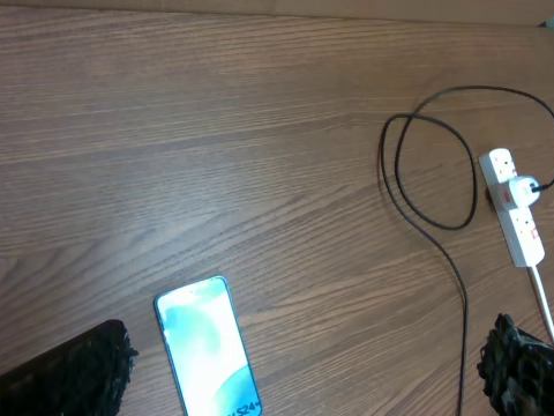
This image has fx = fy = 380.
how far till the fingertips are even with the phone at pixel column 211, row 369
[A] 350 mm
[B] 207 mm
B
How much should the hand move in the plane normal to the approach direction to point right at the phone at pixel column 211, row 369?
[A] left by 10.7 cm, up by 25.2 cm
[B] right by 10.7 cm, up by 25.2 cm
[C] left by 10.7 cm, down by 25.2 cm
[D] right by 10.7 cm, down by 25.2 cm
C
